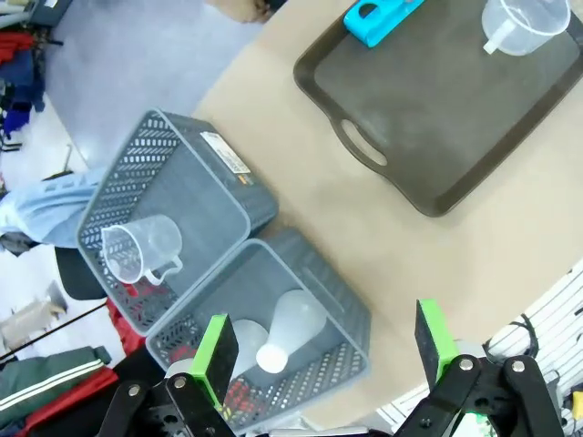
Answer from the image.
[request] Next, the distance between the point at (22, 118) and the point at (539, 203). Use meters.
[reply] 3.235
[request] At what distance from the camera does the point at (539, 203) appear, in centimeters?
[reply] 37.9
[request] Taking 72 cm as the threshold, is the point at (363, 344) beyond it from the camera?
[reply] no
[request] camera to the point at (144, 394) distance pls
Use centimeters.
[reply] 9.0
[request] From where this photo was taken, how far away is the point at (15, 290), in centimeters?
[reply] 269.8
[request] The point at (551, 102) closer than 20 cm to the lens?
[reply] no
